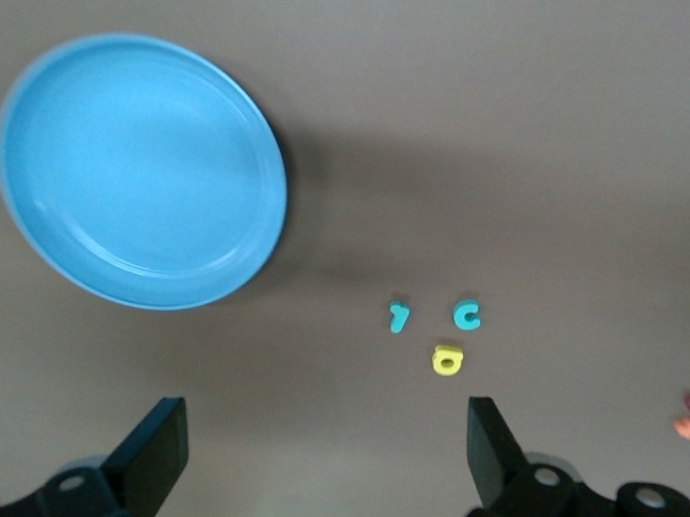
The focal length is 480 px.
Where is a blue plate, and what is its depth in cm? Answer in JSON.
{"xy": [143, 168], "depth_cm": 35.0}
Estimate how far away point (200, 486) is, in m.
0.467
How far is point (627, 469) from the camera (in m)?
0.468
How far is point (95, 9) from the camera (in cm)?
31.5
